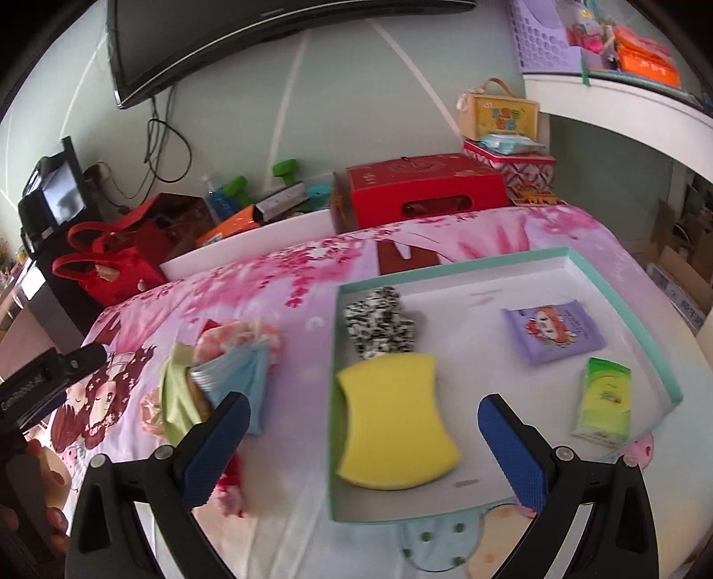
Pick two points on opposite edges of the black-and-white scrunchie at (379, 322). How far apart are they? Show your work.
True size ≈ 5.6 cm
Edges: (346, 327), (408, 318)
Size in pixels = √((408 - 346)² + (327 - 318)²) = 63 px
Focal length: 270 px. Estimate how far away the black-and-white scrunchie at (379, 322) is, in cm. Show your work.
Depth = focal length · true size / size in pixels = 270 · 5.6 / 63 = 24.0 cm
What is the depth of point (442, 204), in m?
0.50
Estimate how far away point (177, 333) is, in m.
0.34
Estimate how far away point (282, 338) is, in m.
0.29
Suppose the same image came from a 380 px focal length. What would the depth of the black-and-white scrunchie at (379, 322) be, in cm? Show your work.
Depth = focal length · true size / size in pixels = 380 · 5.6 / 63 = 33.8 cm
